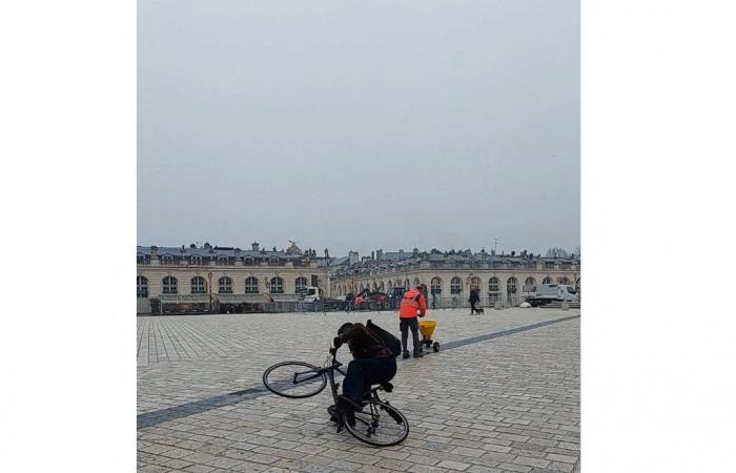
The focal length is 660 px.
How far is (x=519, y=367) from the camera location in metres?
10.5

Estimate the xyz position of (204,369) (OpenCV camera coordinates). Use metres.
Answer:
(-2.68, 2.18, 10.77)

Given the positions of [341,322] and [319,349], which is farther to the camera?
[341,322]

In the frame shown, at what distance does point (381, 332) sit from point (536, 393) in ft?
9.35

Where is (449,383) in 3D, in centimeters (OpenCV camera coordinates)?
(111, 199, 892)

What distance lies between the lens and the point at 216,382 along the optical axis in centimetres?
923

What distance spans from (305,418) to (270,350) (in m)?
7.41

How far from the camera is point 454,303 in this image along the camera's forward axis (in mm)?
49500

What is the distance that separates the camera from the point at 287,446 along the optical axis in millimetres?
5664

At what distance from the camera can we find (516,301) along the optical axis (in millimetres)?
58594

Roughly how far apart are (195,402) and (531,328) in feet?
48.6

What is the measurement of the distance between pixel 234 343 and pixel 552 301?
35.8 m

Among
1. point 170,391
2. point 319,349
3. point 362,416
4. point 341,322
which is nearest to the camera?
point 362,416

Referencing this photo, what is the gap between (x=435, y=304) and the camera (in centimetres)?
4791

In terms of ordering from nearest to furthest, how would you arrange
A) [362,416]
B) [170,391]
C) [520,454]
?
[520,454] → [362,416] → [170,391]

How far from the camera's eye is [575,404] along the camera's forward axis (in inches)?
292

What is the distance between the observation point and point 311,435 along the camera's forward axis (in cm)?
604

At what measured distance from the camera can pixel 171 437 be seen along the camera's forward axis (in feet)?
19.5

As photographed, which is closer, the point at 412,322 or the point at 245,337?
the point at 412,322

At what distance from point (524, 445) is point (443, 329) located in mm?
15382

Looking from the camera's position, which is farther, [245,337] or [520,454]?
[245,337]

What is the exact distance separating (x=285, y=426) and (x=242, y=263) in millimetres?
72922

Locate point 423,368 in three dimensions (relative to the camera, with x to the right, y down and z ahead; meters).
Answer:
(0.89, 2.12, 10.55)
